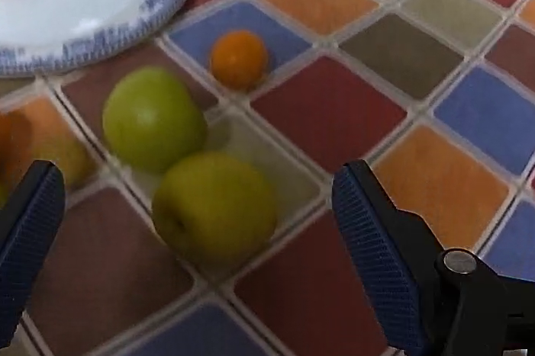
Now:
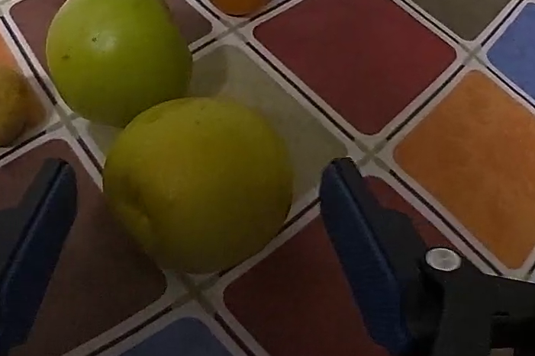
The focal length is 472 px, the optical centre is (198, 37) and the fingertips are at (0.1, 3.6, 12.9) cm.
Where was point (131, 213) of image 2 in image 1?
[171, 229]
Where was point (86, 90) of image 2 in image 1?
[135, 150]
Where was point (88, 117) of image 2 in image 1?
[134, 168]
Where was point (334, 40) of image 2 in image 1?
[312, 107]
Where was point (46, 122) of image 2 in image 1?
[98, 173]
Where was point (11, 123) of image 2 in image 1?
[73, 175]
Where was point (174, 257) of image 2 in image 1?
[199, 260]
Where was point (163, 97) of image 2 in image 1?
[188, 152]
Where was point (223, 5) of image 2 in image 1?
[226, 83]
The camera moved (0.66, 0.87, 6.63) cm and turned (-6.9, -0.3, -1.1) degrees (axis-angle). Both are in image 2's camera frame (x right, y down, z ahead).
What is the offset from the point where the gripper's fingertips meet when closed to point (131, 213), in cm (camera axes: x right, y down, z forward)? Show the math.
Match in image 1: (171, 229)
Lens distortion: too large to triangulate
Depth by eye ≈ 11.4 cm
Right of the camera ≈ -1.7 cm
Down from the camera ≈ 4.5 cm
From the fingertips = (right, down, depth) − fingertips = (-1.7, 4.5, 11.4) − (0.1, 3.6, 12.9) = (-1.8, 0.9, -1.5) cm
If I closed now, would that point be between the fingertips? yes
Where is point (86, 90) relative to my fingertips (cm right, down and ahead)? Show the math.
Match in image 1: (135, 150)
Lens distortion: small
Corrected for the turn = (135, 150) rotated by (6.9, 0.3, 1.1) degrees = (137, 90)
Disparity in x = 137 − 86 = 51 px
Pixels from centre = 137 − 198 = -61 px
Depth = (focal length × move right − pixels from centre × move ahead) / disparity = (472 × 0.66 − (-61) × 6.63) / 51 = (311.52 − (-404.43)) / 51 = 715.95 / 51 = 14.0 cm
Right of the camera = (x − centre x) × depth / focal length = (86 − 198) × 14.0 / 472 = -3.3 cm
Down from the camera = (y − centre y) × depth / focal length = (90 − 37) × 14.0 / 472 = 1.6 cm
From the fingertips = (right, down, depth) − fingertips = (-3.3, 1.6, 14.0) − (0.1, 3.6, 12.9) = (-3.4, -2.0, 1.1) cm
If I closed now, would that point be between the fingertips? no
